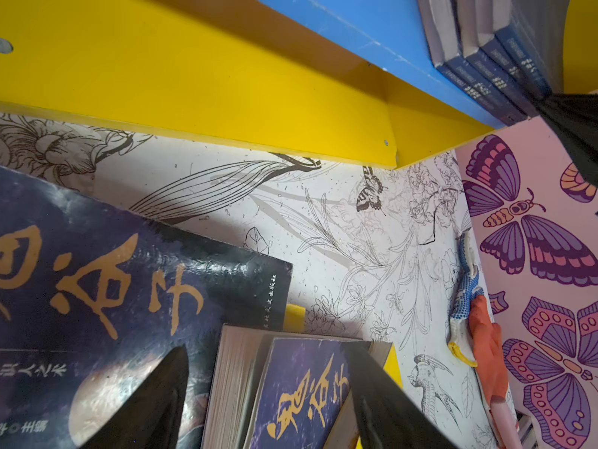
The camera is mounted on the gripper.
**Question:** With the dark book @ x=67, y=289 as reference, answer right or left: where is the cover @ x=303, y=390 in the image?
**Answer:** right

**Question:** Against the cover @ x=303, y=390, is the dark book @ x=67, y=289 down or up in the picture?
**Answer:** up

